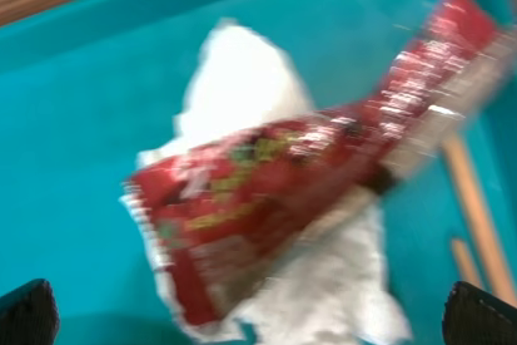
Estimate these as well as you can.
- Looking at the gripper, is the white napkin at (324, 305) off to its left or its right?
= right
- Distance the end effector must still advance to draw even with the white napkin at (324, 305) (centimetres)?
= 3.8
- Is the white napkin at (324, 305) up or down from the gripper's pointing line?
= down
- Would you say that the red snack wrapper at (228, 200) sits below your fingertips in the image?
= no
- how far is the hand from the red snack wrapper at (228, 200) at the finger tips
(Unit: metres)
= 0.046
